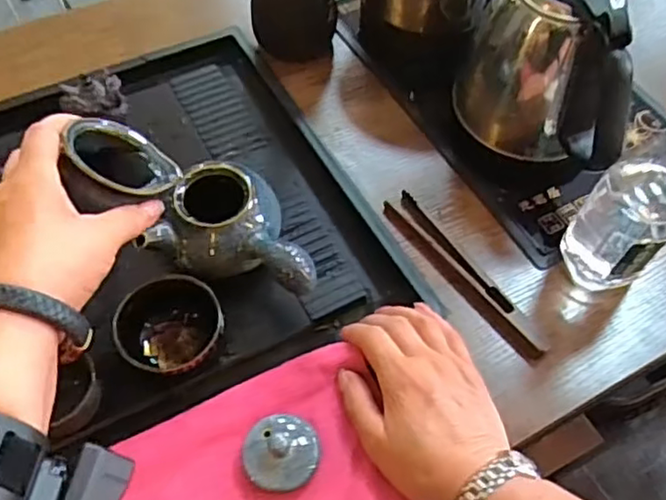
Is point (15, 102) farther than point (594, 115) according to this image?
Yes

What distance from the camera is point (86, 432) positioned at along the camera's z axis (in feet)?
1.49

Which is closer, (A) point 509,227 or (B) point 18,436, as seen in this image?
(B) point 18,436

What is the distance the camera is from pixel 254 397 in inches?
17.56

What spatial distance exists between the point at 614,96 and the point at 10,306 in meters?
0.40

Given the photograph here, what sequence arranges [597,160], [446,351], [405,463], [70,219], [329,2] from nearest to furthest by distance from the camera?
1. [70,219]
2. [405,463]
3. [446,351]
4. [597,160]
5. [329,2]

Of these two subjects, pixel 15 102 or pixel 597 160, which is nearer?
pixel 597 160

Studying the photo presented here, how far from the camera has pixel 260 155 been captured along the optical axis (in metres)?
0.60

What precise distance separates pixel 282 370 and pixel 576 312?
0.759 feet

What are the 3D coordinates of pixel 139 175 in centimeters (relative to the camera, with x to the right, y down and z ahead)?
(-12.7, -4.9, 43.6)

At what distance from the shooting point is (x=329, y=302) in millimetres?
508

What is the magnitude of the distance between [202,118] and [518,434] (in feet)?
1.31

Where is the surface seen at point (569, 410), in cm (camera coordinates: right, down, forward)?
(16.6, 11.2, 44.5)

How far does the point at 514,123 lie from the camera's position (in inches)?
22.06

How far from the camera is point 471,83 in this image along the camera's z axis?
56.4 cm

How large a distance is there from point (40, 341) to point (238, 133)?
0.35 meters

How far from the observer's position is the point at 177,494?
407 millimetres

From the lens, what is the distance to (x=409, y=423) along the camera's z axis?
1.294 feet

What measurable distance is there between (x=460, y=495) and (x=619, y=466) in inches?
27.79

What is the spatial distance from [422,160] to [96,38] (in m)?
0.35

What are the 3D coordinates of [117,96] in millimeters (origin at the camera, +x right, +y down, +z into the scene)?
(-180, -127, 556)

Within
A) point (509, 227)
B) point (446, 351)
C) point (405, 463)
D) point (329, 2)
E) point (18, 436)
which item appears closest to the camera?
point (18, 436)

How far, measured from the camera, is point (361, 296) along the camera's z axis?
1.698 feet
